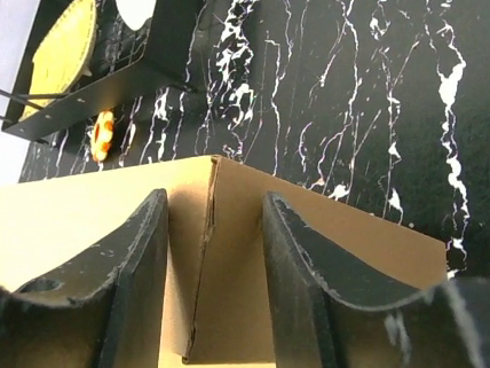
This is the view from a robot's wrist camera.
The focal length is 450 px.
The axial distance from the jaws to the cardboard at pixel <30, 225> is 3.1 centimeters.
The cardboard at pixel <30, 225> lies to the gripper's left.
